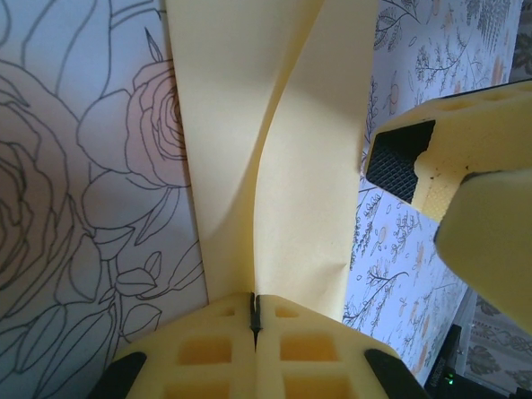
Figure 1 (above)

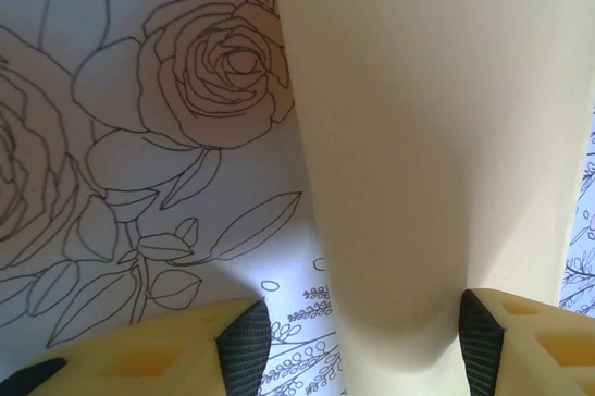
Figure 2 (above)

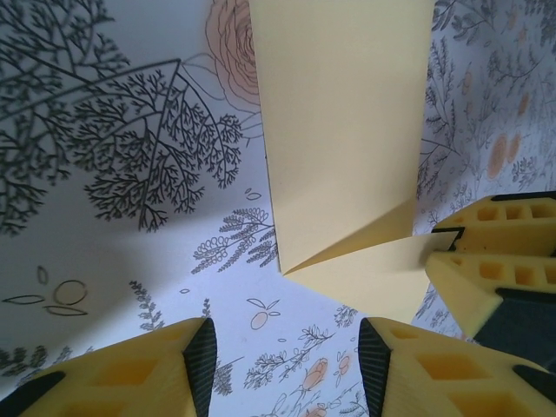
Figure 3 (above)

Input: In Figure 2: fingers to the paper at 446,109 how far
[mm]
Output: 48 millimetres
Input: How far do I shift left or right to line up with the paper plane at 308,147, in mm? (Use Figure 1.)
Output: 15 millimetres to the right
